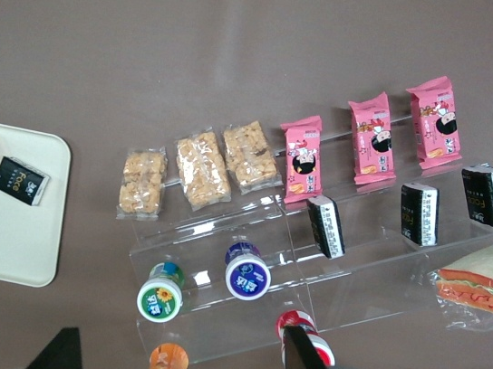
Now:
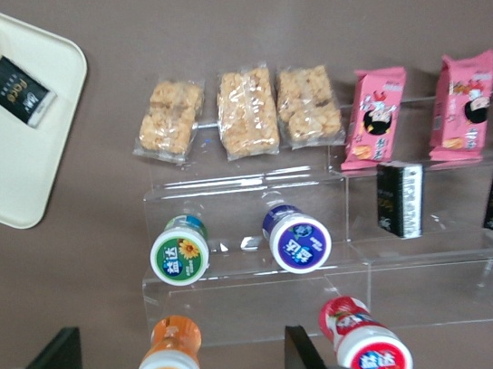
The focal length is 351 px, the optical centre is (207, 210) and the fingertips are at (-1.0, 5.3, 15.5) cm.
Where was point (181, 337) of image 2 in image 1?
[169, 361]
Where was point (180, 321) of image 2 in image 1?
[169, 348]
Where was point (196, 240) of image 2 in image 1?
[168, 287]
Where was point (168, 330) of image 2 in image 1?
[159, 356]
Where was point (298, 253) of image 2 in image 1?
[246, 285]
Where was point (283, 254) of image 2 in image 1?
[235, 287]
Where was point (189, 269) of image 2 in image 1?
[167, 308]
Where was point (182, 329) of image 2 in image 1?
[170, 354]
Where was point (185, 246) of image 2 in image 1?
[161, 292]
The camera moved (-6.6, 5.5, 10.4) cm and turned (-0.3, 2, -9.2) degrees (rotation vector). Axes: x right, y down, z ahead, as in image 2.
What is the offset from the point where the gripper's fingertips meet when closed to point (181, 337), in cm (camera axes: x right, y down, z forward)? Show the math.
Match in image 1: (169, 361)
Lens distortion: small
Corrected for the turn = (169, 361) rotated by (0.3, -2, 9.2) degrees = (133, 351)
Shift in x = 133 - 181 = -48 px
Pixels from centre = 133 - 207 = -74 px
Depth = (focal length × move right - pixels from centre × move ahead) / shift = (351 × (-6.6) - (-74) × 10.4) / (-48) = (-2316.6 - (-769.6)) / (-48) = -1547 / (-48) = 32.2 cm
Right of the camera = (x - centre x) × depth / focal length = (181 - 207) × 32.2 / 351 = -2.4 cm
Down from the camera = (y - centre y) × depth / focal length = (337 - 210) × 32.2 / 351 = 11.7 cm
From the fingertips = (right, down, depth) - fingertips = (-2.4, 11.7, 32.2) - (-1.0, 5.3, 15.5) = (-1.4, 6.4, 16.7) cm
If I closed now, would that point be between the fingertips? no
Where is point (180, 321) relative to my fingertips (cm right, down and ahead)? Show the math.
Match in image 1: (169, 348)
Lens distortion: small
Corrected for the turn = (169, 348) rotated by (0.3, -2, 9.2) degrees = (135, 338)
Shift in x = 135 - 180 = -45 px
Pixels from centre = 135 - 207 = -72 px
Depth = (focal length × move right - pixels from centre × move ahead) / shift = (351 × (-6.6) - (-72) × 10.4) / (-45) = (-2316.6 - (-748.8)) / (-45) = -1567.8 / (-45) = 34.8 cm
Right of the camera = (x - centre x) × depth / focal length = (180 - 207) × 34.8 / 351 = -2.7 cm
Down from the camera = (y - centre y) × depth / focal length = (321 - 210) × 34.8 / 351 = 11.0 cm
From the fingertips = (right, down, depth) - fingertips = (-2.7, 11.0, 34.8) - (-1.0, 5.3, 15.5) = (-1.7, 5.7, 19.3) cm
If I closed now, would that point be between the fingertips? no
